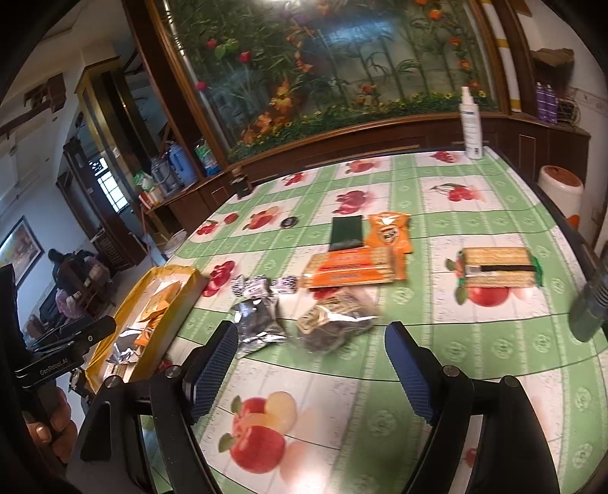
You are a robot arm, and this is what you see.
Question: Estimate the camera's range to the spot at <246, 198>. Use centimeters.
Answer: 67.5 cm

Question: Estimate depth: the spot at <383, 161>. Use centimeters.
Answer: 52.6 cm

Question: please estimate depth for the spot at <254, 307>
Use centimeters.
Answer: 26.6 cm

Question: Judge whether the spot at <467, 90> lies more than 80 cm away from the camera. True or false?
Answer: false

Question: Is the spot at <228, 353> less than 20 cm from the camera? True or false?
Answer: true

